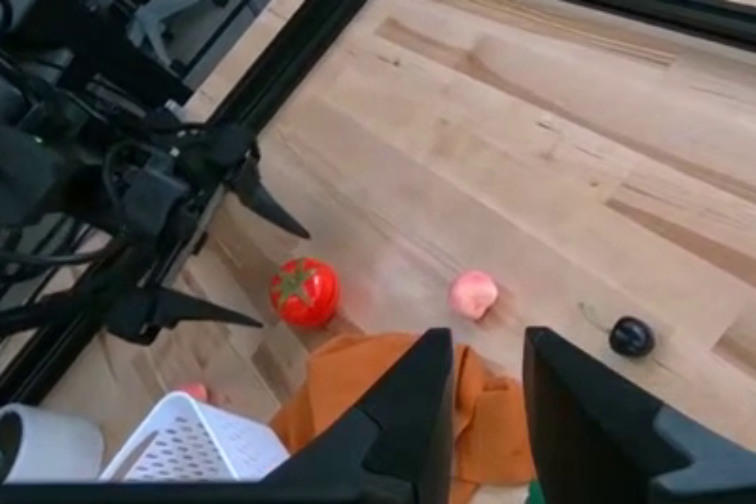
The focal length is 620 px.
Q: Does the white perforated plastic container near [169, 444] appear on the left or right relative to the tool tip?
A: Left, judging by the image.
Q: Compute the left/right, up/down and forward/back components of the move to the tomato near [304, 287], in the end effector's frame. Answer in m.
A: Go 0.113 m left, 0.139 m down and 0.335 m forward.
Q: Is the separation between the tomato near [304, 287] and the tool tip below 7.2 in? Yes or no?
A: No.
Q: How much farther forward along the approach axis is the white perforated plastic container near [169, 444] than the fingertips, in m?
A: Around 0.254 m to go.
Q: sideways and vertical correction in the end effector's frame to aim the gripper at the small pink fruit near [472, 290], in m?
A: Move 0.013 m right and 0.119 m down.
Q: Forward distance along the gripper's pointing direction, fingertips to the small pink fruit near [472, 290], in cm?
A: 28.5 cm more.
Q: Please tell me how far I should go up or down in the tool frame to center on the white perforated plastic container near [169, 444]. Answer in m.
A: Go 0.223 m down.
